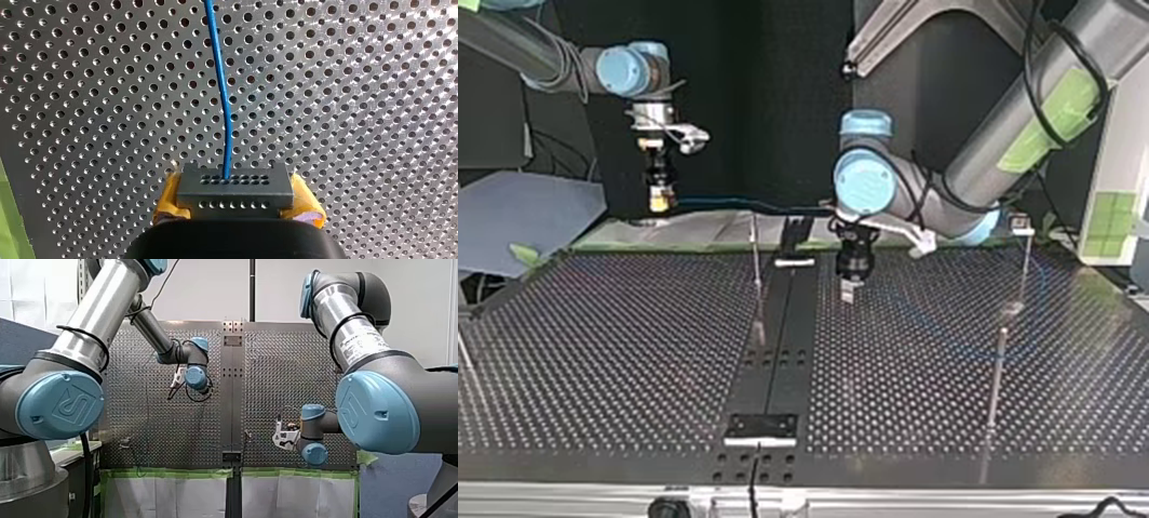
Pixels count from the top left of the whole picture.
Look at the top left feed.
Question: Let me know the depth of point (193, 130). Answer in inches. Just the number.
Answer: 14.0

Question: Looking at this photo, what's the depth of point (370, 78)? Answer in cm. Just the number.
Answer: 34.1

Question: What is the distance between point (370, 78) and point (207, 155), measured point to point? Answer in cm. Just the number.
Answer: 19.5

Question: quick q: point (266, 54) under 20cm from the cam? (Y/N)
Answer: N

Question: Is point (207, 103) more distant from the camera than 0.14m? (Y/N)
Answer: Y

